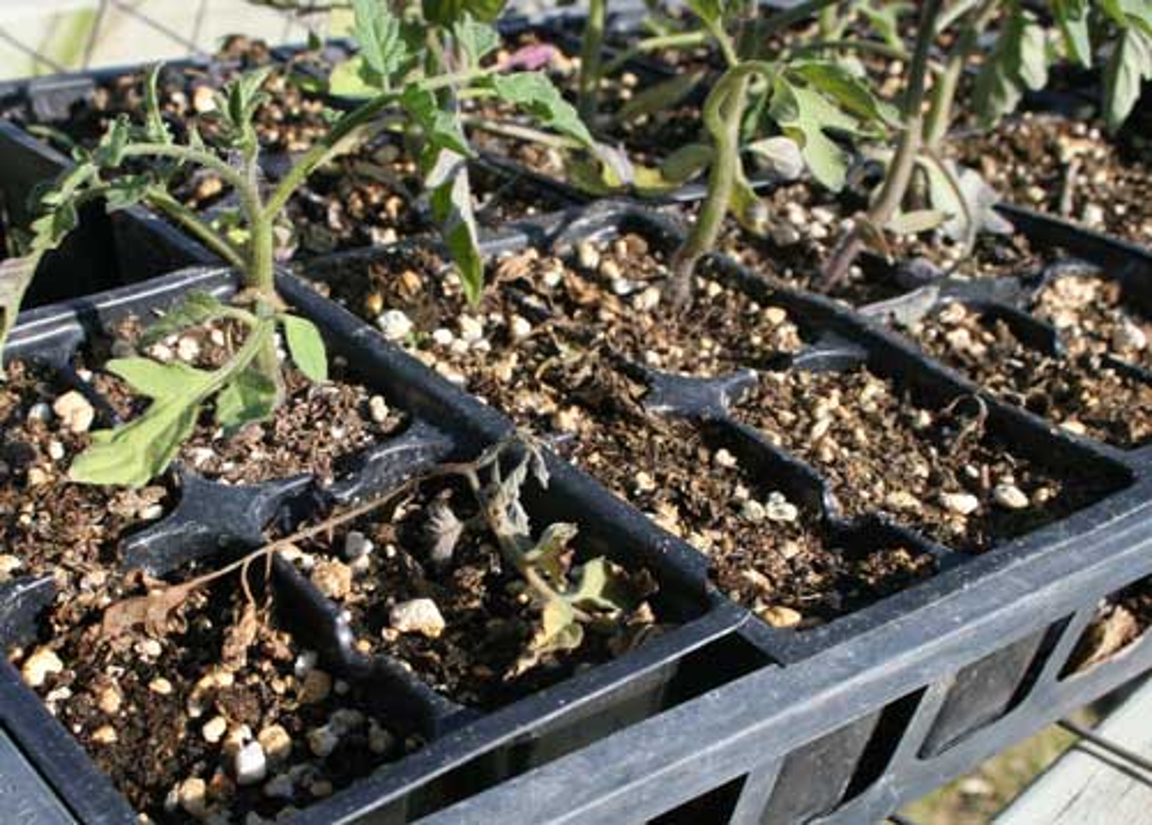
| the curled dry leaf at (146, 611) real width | 0.7cm |
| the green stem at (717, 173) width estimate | 0.6cm |
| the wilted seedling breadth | 3.7cm |
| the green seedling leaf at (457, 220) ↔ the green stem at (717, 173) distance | 6.3cm |
